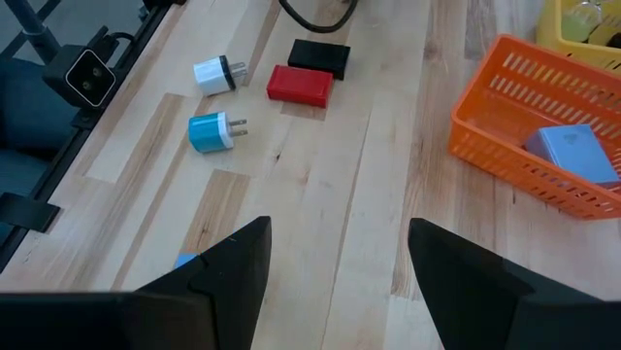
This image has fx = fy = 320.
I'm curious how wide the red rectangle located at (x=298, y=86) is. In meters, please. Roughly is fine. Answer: 0.04 m
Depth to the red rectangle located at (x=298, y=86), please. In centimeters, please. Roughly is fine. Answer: 32 cm
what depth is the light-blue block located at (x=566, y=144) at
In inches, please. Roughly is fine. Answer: 10 in
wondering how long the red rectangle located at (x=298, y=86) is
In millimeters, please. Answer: 63 mm
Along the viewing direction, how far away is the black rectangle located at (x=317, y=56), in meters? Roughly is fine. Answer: 0.34 m
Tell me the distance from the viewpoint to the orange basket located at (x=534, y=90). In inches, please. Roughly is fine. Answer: 12 in
